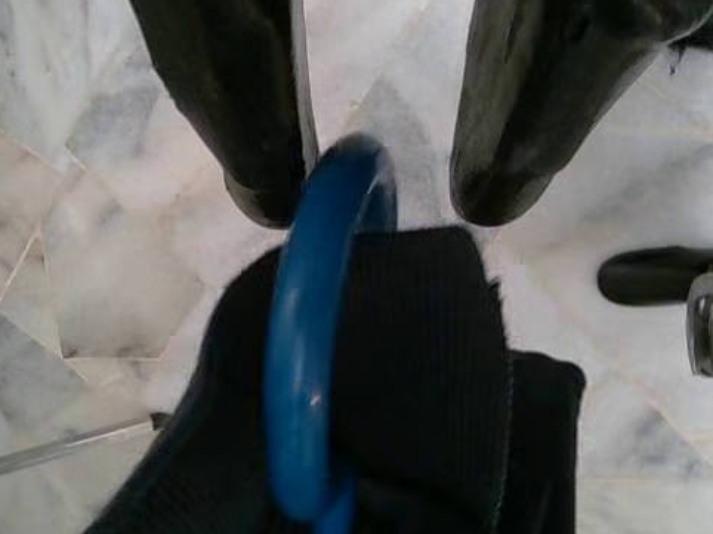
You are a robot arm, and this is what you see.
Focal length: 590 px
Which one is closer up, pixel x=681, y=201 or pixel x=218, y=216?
Pixel x=681, y=201.
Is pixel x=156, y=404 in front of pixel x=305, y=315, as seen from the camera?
No.
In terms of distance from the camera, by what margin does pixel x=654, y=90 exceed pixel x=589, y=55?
54.6 cm.
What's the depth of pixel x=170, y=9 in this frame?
5.8 cm.
